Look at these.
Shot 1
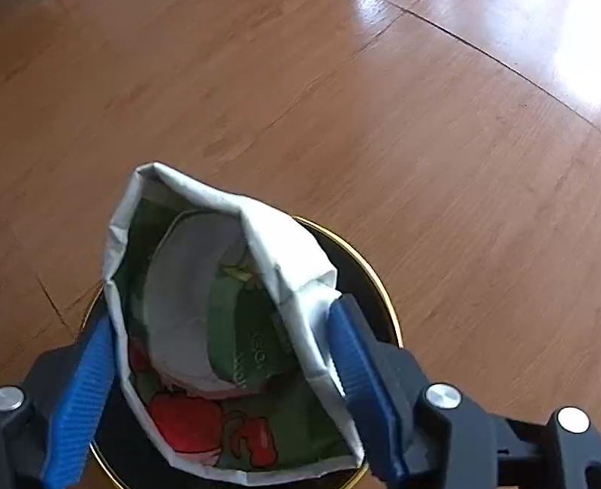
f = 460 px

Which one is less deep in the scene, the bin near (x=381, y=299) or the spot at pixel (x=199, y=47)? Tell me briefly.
It looks like the bin near (x=381, y=299) is nearer.
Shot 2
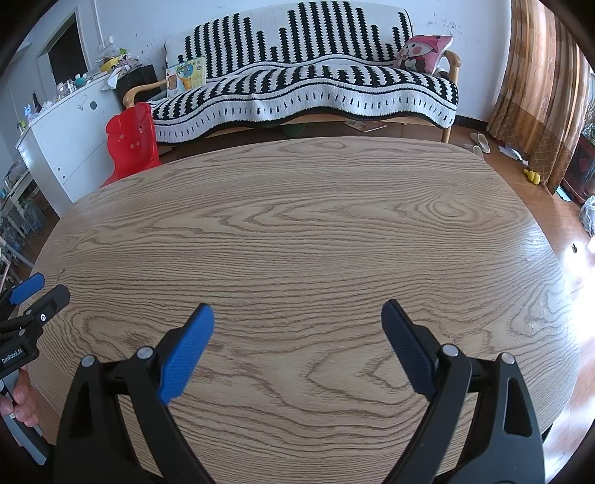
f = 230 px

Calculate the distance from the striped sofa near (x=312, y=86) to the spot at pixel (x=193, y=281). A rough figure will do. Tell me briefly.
Somewhere around 85 cm.
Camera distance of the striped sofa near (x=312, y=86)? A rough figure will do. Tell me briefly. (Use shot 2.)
74 cm from the camera.
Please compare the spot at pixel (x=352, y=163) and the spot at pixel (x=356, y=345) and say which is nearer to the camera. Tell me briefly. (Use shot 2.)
The spot at pixel (x=356, y=345) is in front.
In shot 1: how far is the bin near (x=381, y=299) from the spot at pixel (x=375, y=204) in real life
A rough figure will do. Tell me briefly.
roughly 32 cm
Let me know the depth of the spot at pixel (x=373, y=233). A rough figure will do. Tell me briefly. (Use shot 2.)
About 24 cm.
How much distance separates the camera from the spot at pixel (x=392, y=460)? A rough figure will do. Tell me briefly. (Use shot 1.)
I'd say 7 cm.
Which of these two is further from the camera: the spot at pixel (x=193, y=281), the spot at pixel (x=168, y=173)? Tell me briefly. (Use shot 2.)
The spot at pixel (x=168, y=173) is the more distant one.
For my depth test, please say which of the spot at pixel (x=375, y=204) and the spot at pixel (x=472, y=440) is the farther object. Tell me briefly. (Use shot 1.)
The spot at pixel (x=375, y=204) is further away.
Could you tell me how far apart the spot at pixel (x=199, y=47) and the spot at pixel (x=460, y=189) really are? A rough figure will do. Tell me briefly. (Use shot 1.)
They're about 53 cm apart.
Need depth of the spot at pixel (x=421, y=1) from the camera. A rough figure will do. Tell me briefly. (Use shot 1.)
Maybe 78 cm.
